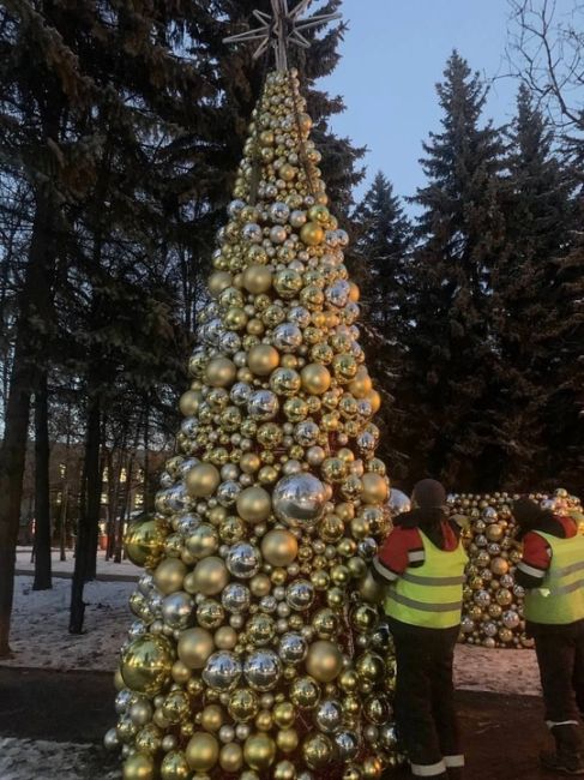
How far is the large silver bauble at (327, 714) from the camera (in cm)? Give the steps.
Opposite edges: (328, 699), (328, 733)
Real size: about 18.5 cm
Size in the image = 733 - 699 = 34 px
Focal length: about 680 px
Distance = focal length * real size / size in the image = 680 * 18.5 / 34 = 370.0 cm
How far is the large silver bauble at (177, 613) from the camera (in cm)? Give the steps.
Opposite edges: (177, 592), (177, 630)
Real size: about 21.0 cm
Size in the image = 630 - 592 = 38 px
Distance = focal length * real size / size in the image = 680 * 21.0 / 38 = 375.8 cm
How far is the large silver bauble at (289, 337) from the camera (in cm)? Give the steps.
Opposite edges: (271, 337), (302, 337)
Real size: about 18.7 cm
Size in the image = 302 - 271 = 31 px
Distance = focal length * real size / size in the image = 680 * 18.7 / 31 = 410.2 cm
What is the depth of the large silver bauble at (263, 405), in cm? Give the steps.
Opposite edges: (247, 405), (279, 405)
Real size: about 19.3 cm
Size in the image = 279 - 247 = 32 px
Distance = focal length * real size / size in the image = 680 * 19.3 / 32 = 410.1 cm
